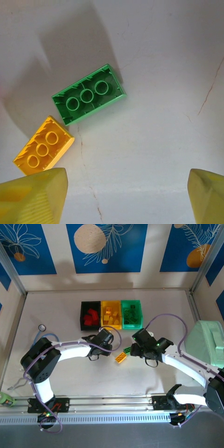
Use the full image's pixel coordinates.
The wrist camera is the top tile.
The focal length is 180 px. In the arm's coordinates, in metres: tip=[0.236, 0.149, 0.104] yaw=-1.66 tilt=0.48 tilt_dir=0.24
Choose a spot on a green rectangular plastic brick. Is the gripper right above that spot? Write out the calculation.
Green rectangular plastic brick: pixel (89, 94)
Going straight down, the gripper lands at: (142, 143)
Offset right in the picture ≈ -0.049 m
Offset up in the picture ≈ 0.049 m
Picture right, in the arm's axes = (cos(yaw), sin(yaw)) = (cos(-1.66), sin(-1.66)) = (-0.089, -0.996)
Picture up, in the arm's axes = (-sin(yaw), cos(yaw)) = (0.996, -0.089)
Move = offset right · picture right + offset up · picture up = -0.049 · (-0.089, -0.996) + 0.049 · (0.996, -0.089) = (0.053, 0.044) m
Goal = tip + move = (0.236, 0.149) + (0.053, 0.044) = (0.289, 0.193) m
Length of the move = √(0.053² + 0.044²) = 0.069 m
Lined up (within 0.02 m)? 0.069 ≥ 0.02, so no
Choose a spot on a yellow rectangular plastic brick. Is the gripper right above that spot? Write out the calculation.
Yellow rectangular plastic brick: pixel (44, 145)
Going straight down, the gripper lands at: (142, 143)
Offset right in the picture ≈ -0.095 m
Offset up in the picture ≈ -0.001 m
Picture right, in the arm's axes = (cos(yaw), sin(yaw)) = (cos(-1.66), sin(-1.66)) = (-0.089, -0.996)
Picture up, in the arm's axes = (-sin(yaw), cos(yaw)) = (0.996, -0.089)
Move = offset right · picture right + offset up · picture up = -0.095 · (-0.089, -0.996) + (-0.001) · (0.996, -0.089) = (0.007, 0.095) m
Goal = tip + move = (0.236, 0.149) + (0.007, 0.095) = (0.243, 0.244) m
Length of the move = √(0.007² + 0.095²) = 0.095 m
Lined up (within 0.02 m)? 0.095 ≥ 0.02, so no
